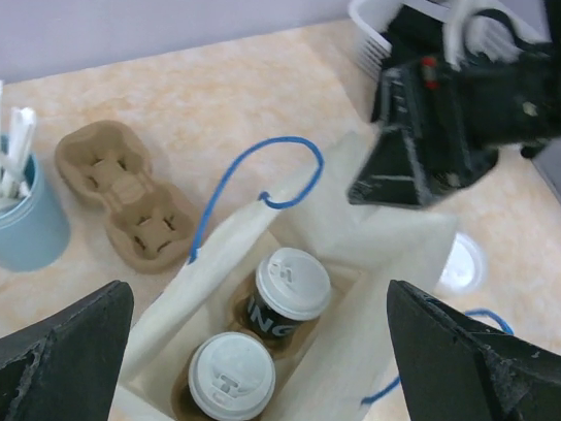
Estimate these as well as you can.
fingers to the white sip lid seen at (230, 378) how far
32.8 centimeters.
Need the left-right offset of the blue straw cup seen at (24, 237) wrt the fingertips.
Left: 25.7 centimeters.
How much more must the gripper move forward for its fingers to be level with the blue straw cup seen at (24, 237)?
22.8 centimeters.
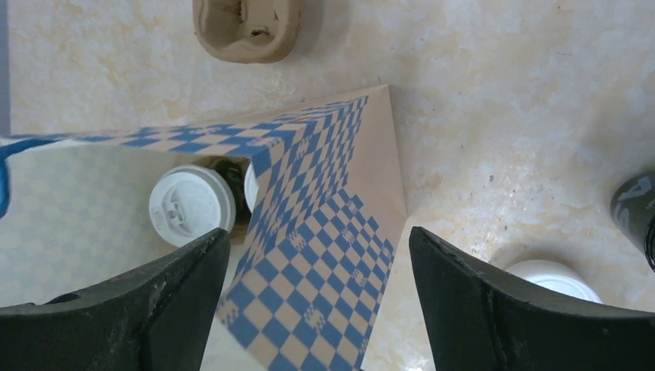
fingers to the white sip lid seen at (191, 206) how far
22.8 centimeters.
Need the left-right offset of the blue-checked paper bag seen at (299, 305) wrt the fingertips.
Left: 1.0 centimeters.
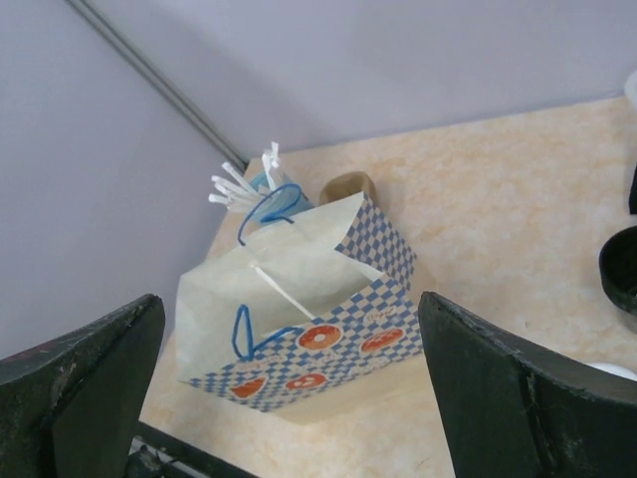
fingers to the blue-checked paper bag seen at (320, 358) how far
35.8 centimeters.
